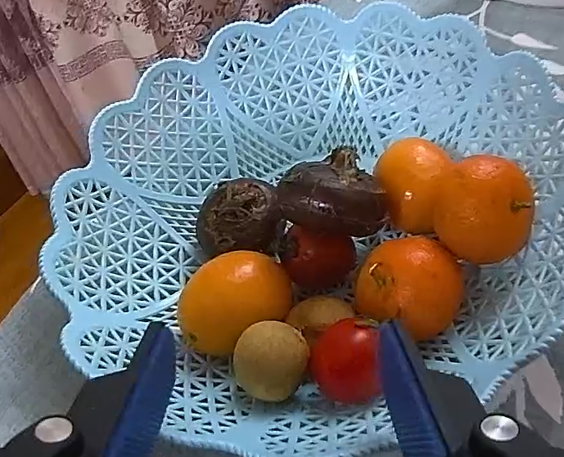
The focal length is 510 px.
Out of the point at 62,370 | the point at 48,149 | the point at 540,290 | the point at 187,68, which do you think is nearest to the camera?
the point at 540,290

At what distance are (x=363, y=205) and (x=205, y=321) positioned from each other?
0.227 ft

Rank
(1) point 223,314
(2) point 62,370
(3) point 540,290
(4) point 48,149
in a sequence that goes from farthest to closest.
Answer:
(4) point 48,149 → (2) point 62,370 → (1) point 223,314 → (3) point 540,290

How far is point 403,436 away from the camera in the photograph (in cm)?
9.5

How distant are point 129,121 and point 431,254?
156 millimetres

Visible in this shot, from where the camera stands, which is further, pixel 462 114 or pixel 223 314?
pixel 462 114

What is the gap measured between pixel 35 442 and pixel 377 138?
21.4cm

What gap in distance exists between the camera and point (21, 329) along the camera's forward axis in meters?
0.233

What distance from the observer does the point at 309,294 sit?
7.86 inches

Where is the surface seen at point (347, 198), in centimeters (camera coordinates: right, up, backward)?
(2.3, 1.1, -17.6)

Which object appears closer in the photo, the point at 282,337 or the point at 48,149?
the point at 282,337

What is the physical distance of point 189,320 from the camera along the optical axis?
6.99 inches

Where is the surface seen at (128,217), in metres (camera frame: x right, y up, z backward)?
(-0.070, 0.005, -0.225)

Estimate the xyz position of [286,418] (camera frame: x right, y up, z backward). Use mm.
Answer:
(1, -61, -155)

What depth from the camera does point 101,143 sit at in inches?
8.83

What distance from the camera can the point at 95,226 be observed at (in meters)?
0.211

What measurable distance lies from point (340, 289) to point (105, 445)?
5.42 inches

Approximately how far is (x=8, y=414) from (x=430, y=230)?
20.2 centimetres

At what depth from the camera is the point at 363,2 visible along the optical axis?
1.160 ft

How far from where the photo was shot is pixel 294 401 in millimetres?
166

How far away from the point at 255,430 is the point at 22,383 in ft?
0.427

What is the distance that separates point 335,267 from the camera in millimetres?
191

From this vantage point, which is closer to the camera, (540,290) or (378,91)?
(540,290)
